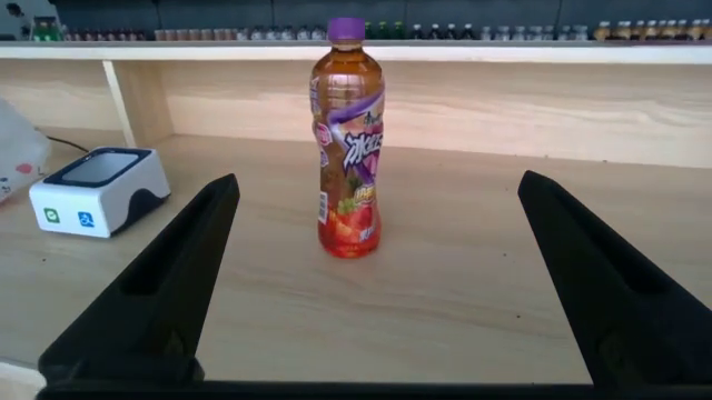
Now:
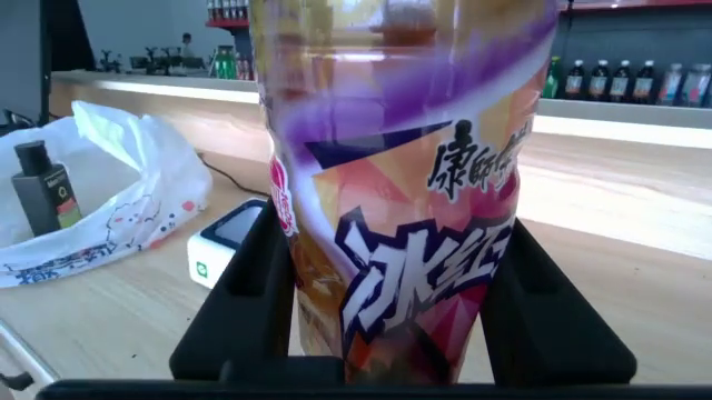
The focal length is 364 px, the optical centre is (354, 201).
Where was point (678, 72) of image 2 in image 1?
[488, 33]
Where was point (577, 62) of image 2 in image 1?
[416, 26]
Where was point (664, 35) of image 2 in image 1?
[476, 2]
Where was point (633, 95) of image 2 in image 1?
hidden
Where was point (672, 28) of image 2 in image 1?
out of view
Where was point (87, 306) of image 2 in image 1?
out of view
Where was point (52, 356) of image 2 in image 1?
out of view
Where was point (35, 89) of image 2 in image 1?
out of view
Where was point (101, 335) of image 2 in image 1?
out of view
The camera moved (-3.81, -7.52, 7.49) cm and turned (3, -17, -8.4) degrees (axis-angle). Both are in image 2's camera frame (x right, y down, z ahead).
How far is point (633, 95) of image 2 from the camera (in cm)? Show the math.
Match in image 1: hidden, so can't triangulate
Depth by eye ≈ 140.8 cm
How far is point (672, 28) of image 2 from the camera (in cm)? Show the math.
Match in image 1: out of view, so can't triangulate
Depth by eye ≈ 139.0 cm
